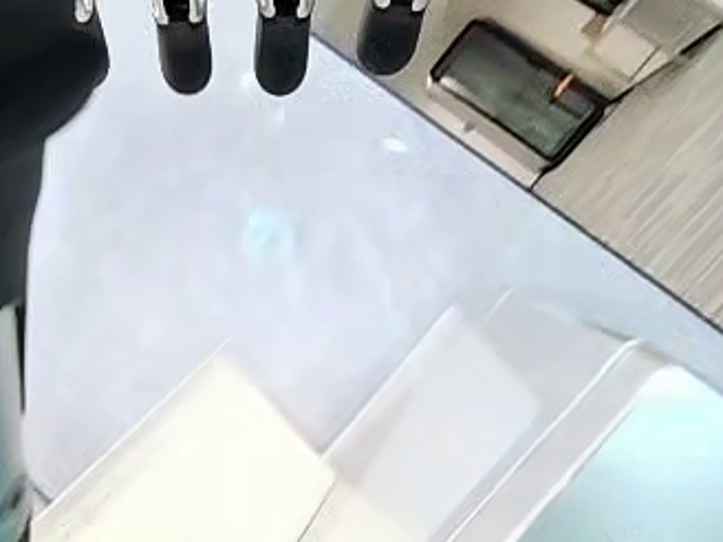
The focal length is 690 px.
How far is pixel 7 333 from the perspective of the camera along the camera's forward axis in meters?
0.067

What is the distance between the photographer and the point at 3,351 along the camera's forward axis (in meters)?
0.067

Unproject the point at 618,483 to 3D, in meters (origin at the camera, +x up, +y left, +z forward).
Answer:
(-0.076, -0.090, 0.281)

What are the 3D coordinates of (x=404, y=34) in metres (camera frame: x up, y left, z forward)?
(0.063, -0.011, 0.190)

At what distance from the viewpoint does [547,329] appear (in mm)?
450

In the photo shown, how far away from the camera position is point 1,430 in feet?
0.231

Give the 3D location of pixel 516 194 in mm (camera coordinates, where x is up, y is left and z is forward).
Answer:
(80, -154, 760)

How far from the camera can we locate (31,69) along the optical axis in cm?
5.7

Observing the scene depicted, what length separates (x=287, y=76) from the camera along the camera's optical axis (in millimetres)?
189

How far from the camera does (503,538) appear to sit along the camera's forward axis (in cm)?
28.5

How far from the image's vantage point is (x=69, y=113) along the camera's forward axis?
63 mm

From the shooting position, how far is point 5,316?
0.225 feet
